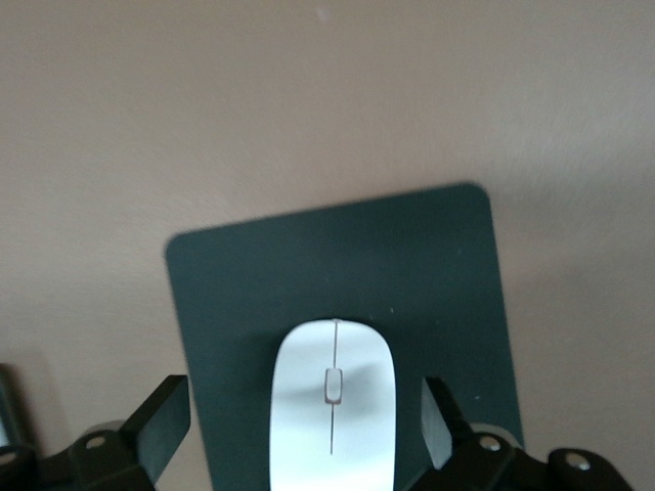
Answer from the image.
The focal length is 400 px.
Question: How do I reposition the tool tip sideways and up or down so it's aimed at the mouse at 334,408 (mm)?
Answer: 12 mm right; 10 mm down

